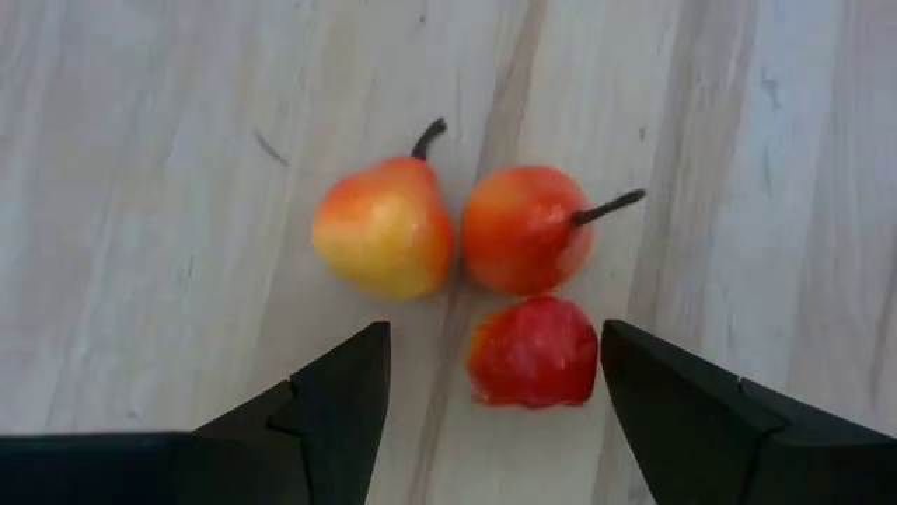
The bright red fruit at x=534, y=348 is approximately 3cm in width.
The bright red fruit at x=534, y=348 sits 9cm from the camera.
